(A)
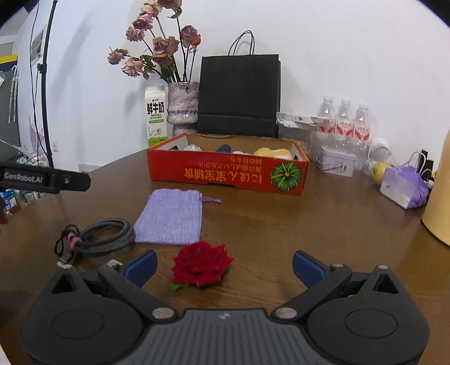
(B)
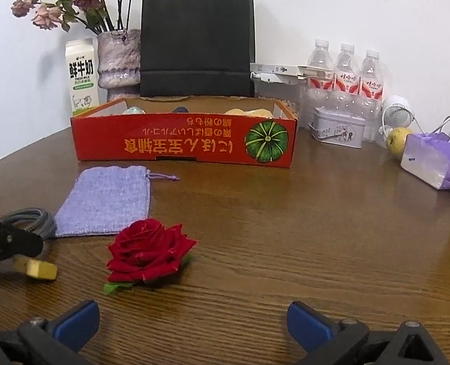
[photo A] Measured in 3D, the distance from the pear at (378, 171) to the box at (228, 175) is 40.6 centimeters.
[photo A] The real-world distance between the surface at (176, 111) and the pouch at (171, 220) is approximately 48.0 centimeters.
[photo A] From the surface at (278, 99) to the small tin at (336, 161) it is 24.4 centimeters.
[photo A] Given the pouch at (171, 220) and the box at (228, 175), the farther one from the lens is the box.
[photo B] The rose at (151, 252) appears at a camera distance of 16.8 centimeters.
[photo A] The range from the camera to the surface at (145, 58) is 56.3 centimeters.
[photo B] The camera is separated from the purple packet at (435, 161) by 39.7 centimeters.
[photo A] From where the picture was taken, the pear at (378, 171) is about 44.5 centimeters away.
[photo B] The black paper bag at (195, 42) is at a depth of 57.7 centimeters.
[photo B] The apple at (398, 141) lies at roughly 49.0 centimeters from the camera.
